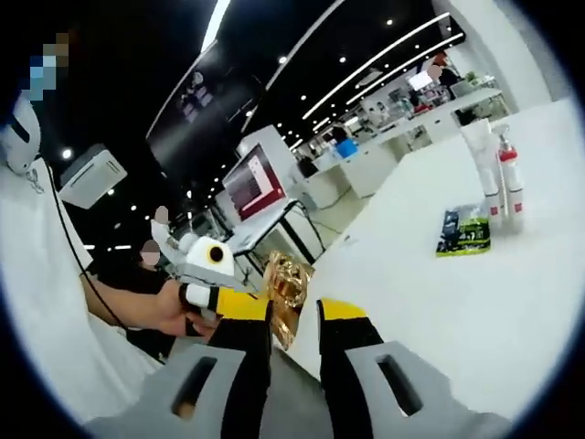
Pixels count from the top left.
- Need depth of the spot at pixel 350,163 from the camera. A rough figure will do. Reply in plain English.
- That's 290 centimetres.
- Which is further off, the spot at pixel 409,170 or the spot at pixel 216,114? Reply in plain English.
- The more distant is the spot at pixel 409,170.
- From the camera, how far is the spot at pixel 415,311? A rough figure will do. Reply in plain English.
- Estimated at 22 centimetres.
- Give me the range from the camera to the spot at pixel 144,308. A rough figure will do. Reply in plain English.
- Maybe 21 centimetres.
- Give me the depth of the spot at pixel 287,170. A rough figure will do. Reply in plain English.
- Around 461 centimetres.
